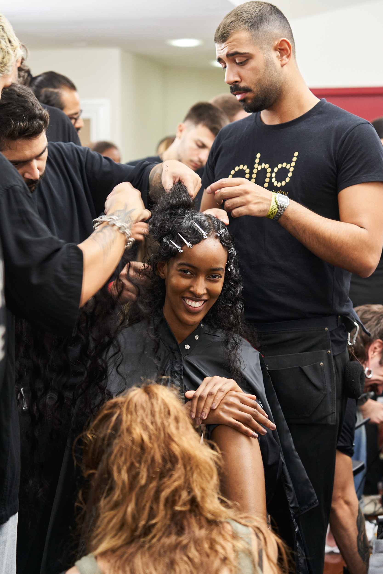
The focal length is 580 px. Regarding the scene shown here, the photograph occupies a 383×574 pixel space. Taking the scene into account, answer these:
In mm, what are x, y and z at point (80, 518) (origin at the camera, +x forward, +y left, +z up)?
(1387, 267, -557)

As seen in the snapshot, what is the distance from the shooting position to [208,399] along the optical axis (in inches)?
59.6

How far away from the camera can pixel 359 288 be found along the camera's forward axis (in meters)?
3.11

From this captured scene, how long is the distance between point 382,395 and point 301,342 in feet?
4.26

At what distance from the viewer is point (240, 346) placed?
177 cm

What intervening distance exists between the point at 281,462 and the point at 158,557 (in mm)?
732

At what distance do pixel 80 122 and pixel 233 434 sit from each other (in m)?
2.58

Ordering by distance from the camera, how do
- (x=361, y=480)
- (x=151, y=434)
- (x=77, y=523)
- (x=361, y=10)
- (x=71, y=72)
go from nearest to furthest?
(x=151, y=434) < (x=77, y=523) < (x=361, y=480) < (x=361, y=10) < (x=71, y=72)

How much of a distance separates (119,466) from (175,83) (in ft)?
25.6

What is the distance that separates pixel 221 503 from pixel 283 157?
108cm

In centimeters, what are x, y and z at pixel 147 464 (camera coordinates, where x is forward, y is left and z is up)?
(100, 8, -31)

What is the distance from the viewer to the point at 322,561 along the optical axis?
6.26 feet

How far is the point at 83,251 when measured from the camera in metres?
1.15

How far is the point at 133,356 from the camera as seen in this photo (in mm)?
1759

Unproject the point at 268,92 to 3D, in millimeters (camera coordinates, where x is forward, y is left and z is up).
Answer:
(1863, -248, 630)

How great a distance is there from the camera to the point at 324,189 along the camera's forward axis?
1.84 m

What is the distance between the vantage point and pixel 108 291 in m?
1.82

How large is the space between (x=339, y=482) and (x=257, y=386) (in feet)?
2.30

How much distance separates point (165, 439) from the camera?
3.33 feet

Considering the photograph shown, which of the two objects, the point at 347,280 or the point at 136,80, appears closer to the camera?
the point at 347,280

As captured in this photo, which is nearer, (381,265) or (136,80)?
(381,265)

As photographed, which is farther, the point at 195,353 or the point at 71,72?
the point at 71,72

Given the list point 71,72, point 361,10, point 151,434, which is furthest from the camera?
point 71,72
